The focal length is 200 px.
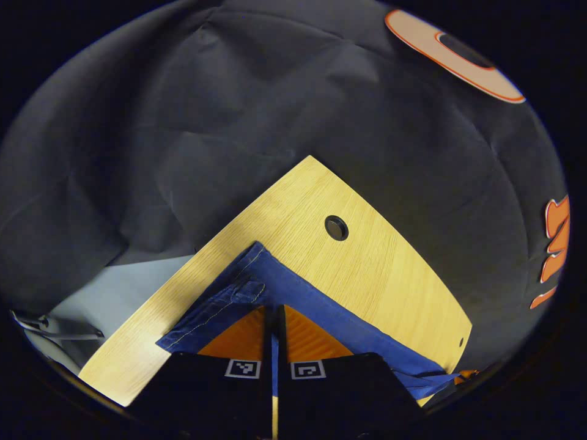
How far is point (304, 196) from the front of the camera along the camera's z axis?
0.432 m

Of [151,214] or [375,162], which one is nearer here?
[375,162]

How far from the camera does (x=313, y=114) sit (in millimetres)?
381

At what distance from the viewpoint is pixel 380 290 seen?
1.294 ft

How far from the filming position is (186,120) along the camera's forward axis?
0.412 metres

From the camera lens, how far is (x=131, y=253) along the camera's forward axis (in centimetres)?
71.0

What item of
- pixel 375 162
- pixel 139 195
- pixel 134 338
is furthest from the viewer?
pixel 139 195

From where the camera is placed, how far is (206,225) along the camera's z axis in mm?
729

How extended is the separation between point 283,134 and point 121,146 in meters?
0.455

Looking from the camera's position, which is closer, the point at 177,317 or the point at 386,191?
the point at 177,317

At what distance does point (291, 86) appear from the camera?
33.1 centimetres

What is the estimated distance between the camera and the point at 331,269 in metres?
0.363

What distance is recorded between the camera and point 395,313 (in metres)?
0.382

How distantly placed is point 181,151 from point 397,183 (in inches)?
23.77

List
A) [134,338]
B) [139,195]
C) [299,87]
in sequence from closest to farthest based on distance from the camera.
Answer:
[134,338]
[299,87]
[139,195]

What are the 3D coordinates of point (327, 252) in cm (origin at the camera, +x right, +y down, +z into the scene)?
(6.8, 7.4, 38.1)

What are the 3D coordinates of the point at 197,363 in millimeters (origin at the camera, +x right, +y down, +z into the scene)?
(-36, 65, 51)

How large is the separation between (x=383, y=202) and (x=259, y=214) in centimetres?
34.4

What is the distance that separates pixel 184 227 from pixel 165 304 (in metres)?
0.627

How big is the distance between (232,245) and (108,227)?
0.624 meters

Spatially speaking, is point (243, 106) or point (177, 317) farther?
point (243, 106)

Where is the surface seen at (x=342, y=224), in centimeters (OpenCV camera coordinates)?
(11.2, 1.2, 44.2)

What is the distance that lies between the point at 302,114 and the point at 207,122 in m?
0.258
